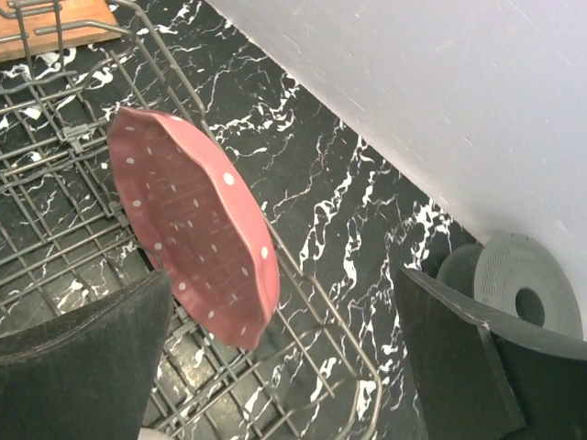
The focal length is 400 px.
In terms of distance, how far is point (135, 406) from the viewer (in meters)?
0.110

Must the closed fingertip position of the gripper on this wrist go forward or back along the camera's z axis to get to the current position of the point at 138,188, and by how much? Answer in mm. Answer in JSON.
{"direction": "forward", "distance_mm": 195}

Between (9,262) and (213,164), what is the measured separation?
0.227m

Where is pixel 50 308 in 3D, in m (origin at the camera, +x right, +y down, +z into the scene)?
(-0.204, 0.074, 0.329)

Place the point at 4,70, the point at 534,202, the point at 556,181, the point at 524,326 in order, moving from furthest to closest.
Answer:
the point at 534,202
the point at 556,181
the point at 4,70
the point at 524,326

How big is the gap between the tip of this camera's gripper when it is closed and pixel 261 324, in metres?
0.114

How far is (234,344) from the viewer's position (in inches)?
12.28

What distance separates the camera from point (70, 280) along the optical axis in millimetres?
341

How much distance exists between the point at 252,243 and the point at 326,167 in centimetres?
30.1

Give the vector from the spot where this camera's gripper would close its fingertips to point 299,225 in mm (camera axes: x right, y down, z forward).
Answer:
(16, -12, 312)

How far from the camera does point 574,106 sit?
1.301 feet

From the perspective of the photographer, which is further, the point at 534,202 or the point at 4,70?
the point at 534,202

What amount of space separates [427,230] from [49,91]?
477mm

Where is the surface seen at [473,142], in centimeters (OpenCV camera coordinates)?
(21.9, -9.4, 48.5)

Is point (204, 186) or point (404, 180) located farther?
point (404, 180)

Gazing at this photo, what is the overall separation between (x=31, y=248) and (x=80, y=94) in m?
0.161

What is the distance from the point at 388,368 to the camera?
0.458 metres

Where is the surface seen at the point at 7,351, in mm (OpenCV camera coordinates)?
(-53, 24, 72)

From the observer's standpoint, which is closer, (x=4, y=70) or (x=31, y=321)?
(x=31, y=321)

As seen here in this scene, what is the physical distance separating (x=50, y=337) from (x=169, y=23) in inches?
18.60

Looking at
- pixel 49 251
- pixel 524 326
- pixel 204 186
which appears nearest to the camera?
pixel 524 326

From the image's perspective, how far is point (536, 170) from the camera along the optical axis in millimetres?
471

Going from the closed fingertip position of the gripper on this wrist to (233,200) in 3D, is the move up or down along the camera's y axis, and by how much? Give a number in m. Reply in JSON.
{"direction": "up", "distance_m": 0.030}

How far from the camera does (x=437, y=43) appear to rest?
0.415 metres

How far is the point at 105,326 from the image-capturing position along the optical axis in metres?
0.092

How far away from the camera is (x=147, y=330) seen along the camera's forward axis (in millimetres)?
120

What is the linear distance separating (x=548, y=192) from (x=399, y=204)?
0.177m
